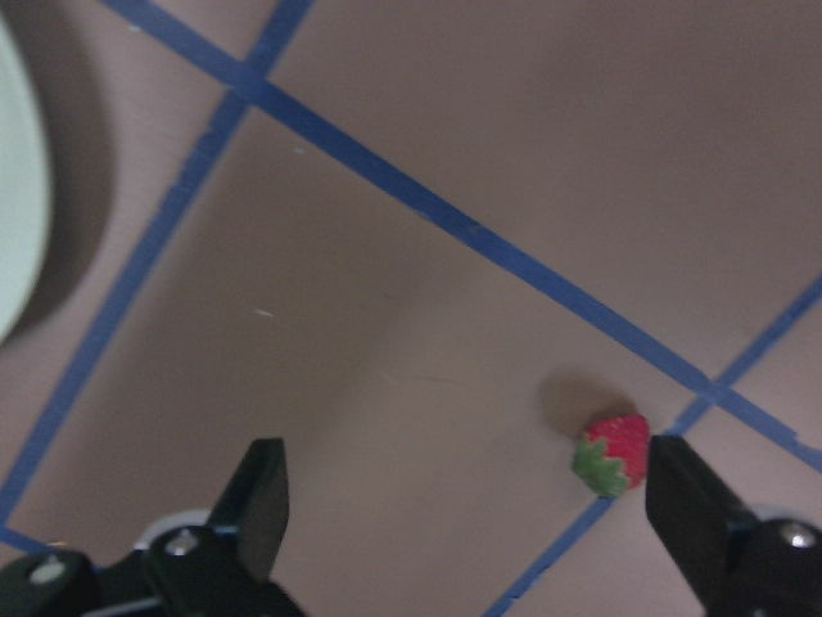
(1) Up or down in the image to point at the plate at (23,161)?
Solution: To point right at the plate, the image-frame shift for the gripper is up.
(2) the depth at the plate?
Solution: Measured from the camera, the plate is 20 centimetres away.
(3) How much lateral travel brings the tool tip in line with the plate?
Solution: Lining my fingers up with the plate takes a sideways move of 15 centimetres to the left.
